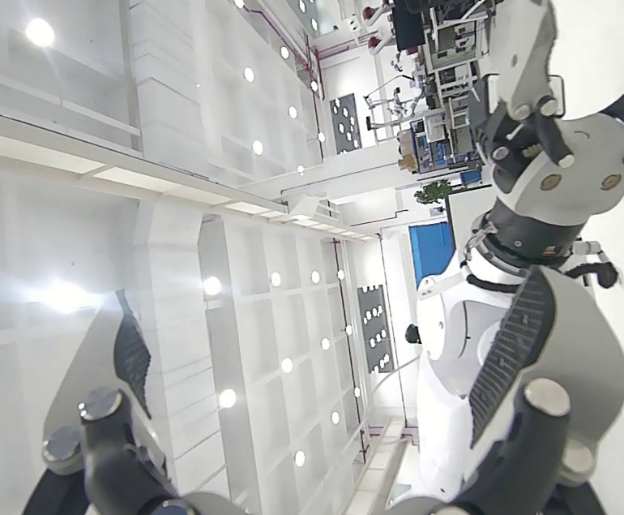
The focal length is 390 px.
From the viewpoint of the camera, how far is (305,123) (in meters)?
7.458

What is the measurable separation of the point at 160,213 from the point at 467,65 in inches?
166.29

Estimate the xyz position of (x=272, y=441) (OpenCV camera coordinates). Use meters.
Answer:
(-0.495, 2.591, 5.367)

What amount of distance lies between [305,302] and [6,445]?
460.4cm

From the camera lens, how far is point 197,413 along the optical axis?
13.340 feet

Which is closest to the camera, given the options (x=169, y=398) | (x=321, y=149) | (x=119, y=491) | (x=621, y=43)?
(x=119, y=491)

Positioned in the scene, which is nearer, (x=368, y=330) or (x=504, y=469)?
(x=504, y=469)

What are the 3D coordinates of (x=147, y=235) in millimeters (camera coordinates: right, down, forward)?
(-1574, -222, 3786)

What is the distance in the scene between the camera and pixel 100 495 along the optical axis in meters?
0.072

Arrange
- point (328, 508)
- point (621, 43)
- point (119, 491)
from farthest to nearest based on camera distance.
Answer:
point (328, 508)
point (621, 43)
point (119, 491)

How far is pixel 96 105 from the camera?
3831mm

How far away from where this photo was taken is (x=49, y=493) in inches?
3.29

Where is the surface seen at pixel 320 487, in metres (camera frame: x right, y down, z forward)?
(0.200, 3.711, 6.124)

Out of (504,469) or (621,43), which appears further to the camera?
(621,43)

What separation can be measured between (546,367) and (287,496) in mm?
6383

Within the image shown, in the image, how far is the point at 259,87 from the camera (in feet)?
21.603

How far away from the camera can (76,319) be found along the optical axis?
3.250m

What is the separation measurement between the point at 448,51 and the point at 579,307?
5.950 m

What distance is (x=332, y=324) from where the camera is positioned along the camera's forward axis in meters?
7.245

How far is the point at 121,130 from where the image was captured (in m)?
3.770

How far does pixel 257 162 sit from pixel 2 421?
4626 millimetres

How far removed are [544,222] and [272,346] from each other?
18.619 ft

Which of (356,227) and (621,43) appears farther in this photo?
(356,227)
